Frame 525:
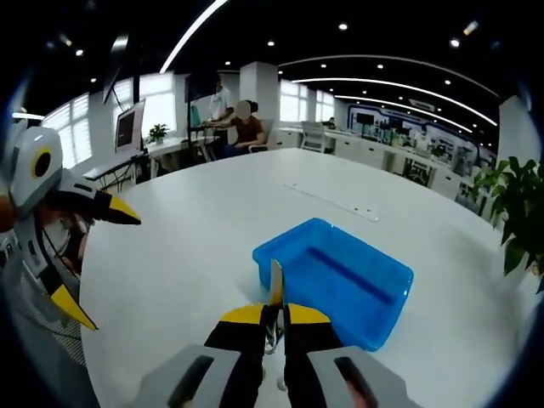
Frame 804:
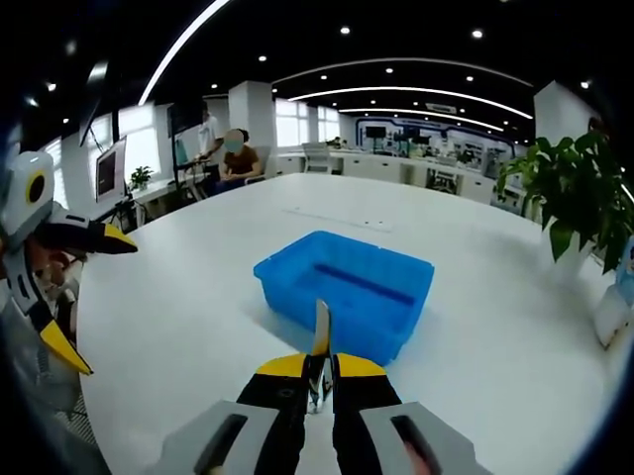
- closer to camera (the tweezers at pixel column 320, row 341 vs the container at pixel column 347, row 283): the tweezers
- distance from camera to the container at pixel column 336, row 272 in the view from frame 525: 23.6 centimeters
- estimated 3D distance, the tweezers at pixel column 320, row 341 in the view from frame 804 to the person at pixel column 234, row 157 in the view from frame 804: 227.4 centimeters
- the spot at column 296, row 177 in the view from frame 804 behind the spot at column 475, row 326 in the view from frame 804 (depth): 81.9 centimeters
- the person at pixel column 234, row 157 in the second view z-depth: 190.7 centimeters
